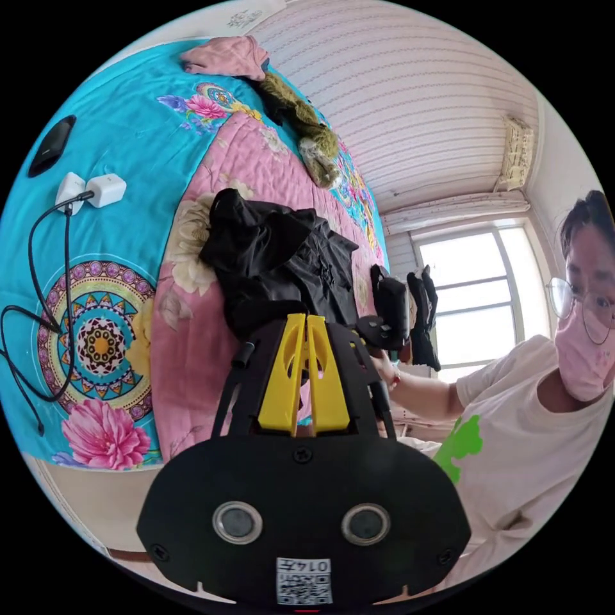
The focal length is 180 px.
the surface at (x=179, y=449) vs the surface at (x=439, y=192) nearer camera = The surface at (x=179, y=449)
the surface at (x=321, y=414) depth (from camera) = 6.4 cm
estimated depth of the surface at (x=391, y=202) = 186.0 cm
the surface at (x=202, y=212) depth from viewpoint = 22.1 cm
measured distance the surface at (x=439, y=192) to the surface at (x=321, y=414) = 262.1 cm
